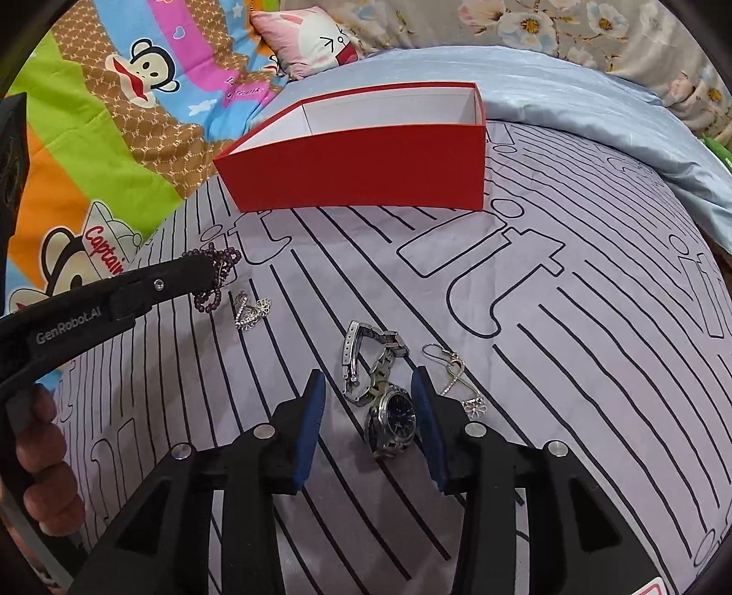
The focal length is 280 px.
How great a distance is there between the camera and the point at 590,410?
0.095 metres

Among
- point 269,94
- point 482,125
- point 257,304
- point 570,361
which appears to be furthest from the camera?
point 269,94

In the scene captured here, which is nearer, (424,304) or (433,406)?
(433,406)

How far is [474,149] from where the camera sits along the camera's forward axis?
0.481 ft

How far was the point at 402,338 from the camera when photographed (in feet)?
0.462

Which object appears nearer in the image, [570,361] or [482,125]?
[570,361]

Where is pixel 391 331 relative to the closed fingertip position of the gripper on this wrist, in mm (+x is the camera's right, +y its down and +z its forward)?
(11, -25, 13)

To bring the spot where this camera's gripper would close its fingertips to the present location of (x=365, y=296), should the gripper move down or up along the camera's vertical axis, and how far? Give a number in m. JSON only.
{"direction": "up", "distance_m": 0.043}

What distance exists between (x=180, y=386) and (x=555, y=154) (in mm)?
390

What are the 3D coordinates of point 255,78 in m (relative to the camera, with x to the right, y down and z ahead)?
(-0.294, -0.601, 0.519)

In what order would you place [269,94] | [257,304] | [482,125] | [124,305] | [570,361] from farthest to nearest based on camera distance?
1. [269,94]
2. [257,304]
3. [482,125]
4. [570,361]
5. [124,305]

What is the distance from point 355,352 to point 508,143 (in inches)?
11.03

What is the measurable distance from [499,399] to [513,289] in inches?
2.47

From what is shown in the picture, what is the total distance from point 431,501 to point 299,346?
102 mm

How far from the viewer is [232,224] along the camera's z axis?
0.809ft

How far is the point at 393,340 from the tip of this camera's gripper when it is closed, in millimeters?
26

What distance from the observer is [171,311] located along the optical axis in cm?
19.4

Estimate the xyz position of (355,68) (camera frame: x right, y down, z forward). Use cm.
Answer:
(-3.4, -68.7, 59.8)

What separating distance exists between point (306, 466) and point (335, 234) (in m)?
0.159

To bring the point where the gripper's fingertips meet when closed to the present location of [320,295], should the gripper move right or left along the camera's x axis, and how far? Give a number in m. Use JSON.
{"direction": "left", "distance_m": 0.029}

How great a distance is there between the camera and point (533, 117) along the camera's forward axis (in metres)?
0.259

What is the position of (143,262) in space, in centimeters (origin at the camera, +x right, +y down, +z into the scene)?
(-26.2, -5.3, 25.3)

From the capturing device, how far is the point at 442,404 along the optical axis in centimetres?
9.0

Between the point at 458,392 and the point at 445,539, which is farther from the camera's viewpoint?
the point at 458,392

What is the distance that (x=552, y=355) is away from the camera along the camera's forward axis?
116mm

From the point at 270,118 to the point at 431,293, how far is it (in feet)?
0.915

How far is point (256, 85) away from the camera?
489 mm
